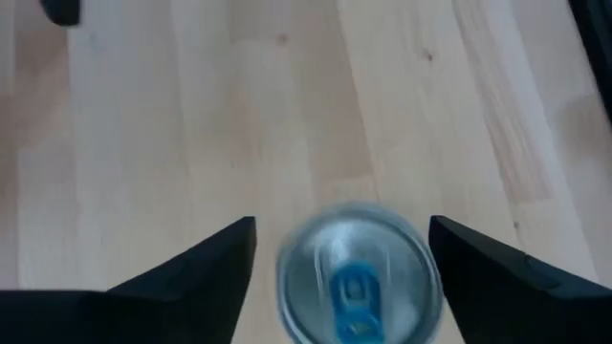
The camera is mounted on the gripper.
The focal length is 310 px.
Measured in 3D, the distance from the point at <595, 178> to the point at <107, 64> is 0.398 m.
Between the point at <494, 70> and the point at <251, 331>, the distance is 0.275 m.
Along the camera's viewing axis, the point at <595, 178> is 0.230 m out.
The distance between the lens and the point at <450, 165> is 0.235 m.
